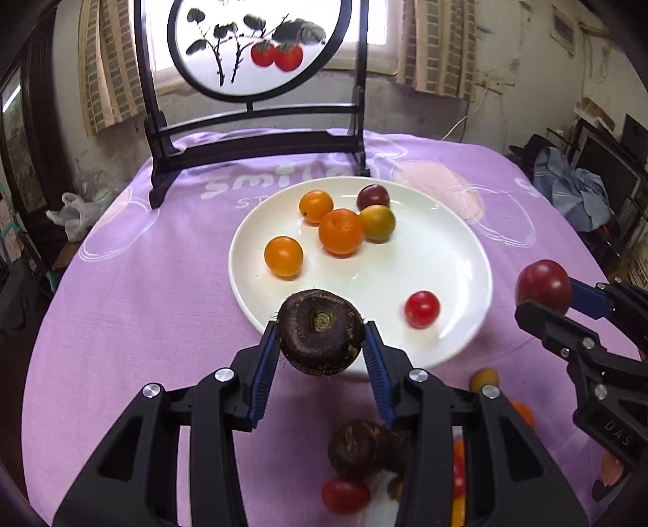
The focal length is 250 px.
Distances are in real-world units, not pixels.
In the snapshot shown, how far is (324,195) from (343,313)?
0.611 feet

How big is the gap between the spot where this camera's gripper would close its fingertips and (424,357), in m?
0.09

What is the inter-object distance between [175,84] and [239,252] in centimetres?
97.4

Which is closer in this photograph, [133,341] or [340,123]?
[133,341]

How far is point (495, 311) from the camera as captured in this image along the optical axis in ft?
0.70

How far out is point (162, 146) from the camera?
0.33 m

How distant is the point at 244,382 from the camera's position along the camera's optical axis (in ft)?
0.25

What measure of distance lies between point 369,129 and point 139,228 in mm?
958

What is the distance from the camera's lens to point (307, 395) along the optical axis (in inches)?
6.57

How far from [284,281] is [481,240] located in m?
0.26

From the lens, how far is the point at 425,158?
40.8cm

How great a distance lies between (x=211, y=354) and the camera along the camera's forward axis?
18.5cm

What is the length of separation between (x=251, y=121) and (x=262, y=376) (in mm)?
1039

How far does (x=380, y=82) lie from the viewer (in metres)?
0.77

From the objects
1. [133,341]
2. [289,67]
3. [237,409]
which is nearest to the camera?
[237,409]

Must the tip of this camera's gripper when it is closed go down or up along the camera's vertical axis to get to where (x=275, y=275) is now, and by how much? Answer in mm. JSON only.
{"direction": "up", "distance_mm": 26}

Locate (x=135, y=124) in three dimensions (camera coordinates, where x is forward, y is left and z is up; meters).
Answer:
(0.737, 0.822, 0.633)

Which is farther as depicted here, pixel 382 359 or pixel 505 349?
pixel 505 349

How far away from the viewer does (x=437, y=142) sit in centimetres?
46.7

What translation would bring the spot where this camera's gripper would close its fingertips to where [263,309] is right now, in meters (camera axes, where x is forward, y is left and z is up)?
(0.063, 0.046, 0.001)

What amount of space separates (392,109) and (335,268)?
3.106 ft

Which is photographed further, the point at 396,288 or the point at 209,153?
the point at 209,153

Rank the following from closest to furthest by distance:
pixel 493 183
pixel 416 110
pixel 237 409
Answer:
pixel 237 409, pixel 493 183, pixel 416 110

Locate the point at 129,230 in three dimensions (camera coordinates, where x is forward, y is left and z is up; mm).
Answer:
(285, 281, 54)

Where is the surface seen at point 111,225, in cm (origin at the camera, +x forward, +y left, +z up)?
(28.7, 32.9, 6.5)

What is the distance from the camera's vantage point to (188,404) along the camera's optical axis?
0.220 feet

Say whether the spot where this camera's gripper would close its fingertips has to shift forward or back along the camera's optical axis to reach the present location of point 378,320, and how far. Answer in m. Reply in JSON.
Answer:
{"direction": "forward", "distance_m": 0.074}
